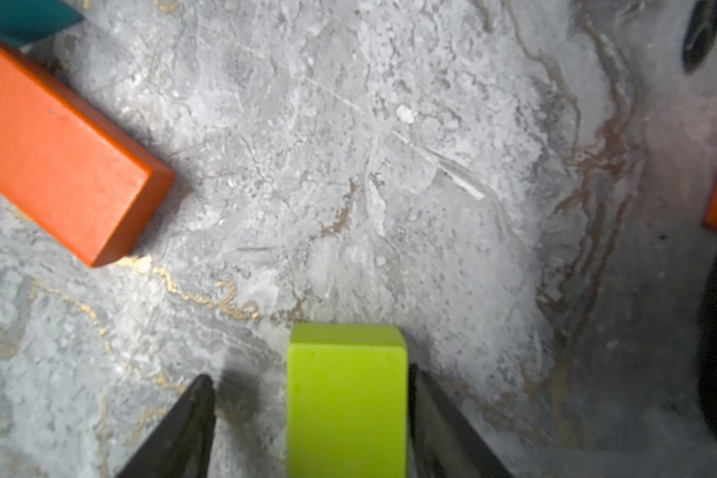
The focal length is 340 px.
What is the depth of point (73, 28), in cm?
9.6
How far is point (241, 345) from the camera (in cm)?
9.6
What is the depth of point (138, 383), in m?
0.098
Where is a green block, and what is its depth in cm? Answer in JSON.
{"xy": [346, 362], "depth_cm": 8.0}
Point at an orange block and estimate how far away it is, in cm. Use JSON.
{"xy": [6, 118], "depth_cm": 8.5}
